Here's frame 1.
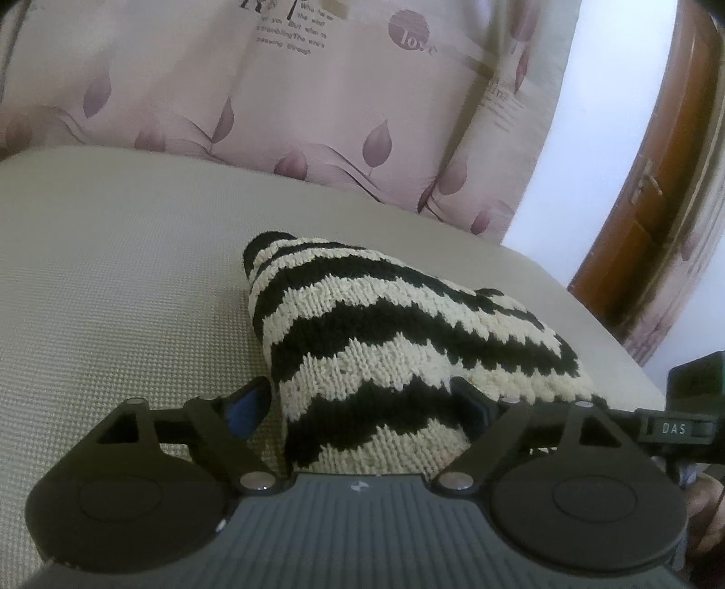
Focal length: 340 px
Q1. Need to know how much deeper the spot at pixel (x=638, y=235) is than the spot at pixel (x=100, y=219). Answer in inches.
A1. 25.0 inches

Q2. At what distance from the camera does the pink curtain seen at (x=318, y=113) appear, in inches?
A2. 18.5 inches

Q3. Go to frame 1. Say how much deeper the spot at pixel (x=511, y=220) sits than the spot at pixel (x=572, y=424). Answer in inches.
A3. 25.7 inches

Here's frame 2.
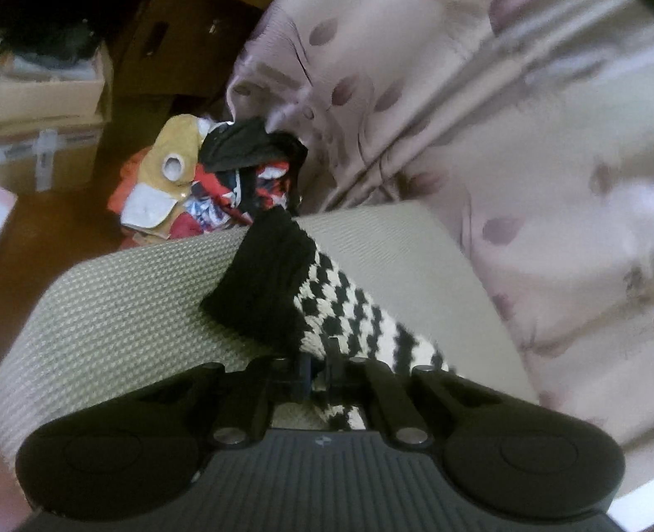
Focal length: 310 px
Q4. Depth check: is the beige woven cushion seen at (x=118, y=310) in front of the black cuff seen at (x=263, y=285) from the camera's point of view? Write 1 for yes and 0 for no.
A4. 1

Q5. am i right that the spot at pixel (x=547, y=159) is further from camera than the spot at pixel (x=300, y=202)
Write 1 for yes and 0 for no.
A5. 0

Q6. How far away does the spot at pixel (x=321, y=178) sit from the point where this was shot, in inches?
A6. 25.2 inches

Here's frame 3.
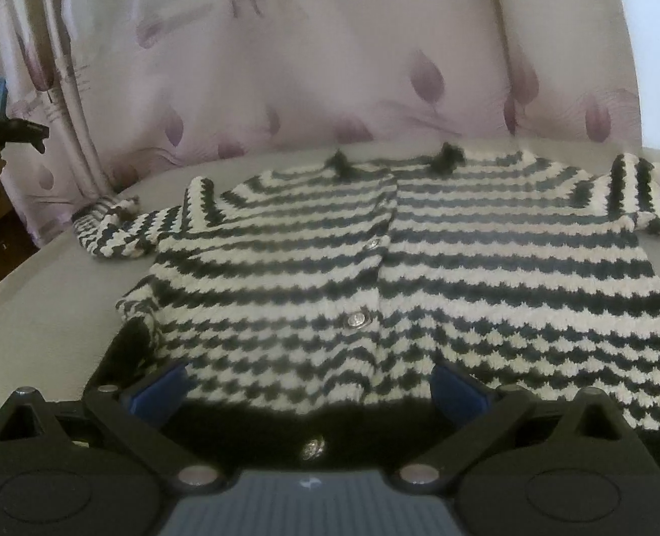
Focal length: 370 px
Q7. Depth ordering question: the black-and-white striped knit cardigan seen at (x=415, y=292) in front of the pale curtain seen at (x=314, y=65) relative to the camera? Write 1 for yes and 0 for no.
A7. 1

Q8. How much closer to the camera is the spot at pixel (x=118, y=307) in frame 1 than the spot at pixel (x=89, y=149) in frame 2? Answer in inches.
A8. 13.1 inches

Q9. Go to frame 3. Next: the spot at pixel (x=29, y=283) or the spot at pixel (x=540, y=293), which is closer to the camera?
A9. the spot at pixel (x=540, y=293)

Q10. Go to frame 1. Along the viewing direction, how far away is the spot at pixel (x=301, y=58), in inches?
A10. 15.3 inches

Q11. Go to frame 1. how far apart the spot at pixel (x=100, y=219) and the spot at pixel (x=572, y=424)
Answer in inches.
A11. 14.6 inches

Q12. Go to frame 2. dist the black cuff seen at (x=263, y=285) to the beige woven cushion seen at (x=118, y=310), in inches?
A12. 2.9 inches

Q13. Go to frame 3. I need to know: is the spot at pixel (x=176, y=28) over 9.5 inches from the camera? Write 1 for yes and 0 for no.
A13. 1

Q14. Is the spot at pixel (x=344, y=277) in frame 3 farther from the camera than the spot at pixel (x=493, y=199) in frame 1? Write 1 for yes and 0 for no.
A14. 0

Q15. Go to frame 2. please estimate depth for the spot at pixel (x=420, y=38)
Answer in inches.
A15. 15.8 inches

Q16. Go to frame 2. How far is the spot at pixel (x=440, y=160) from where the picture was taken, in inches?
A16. 18.3 inches

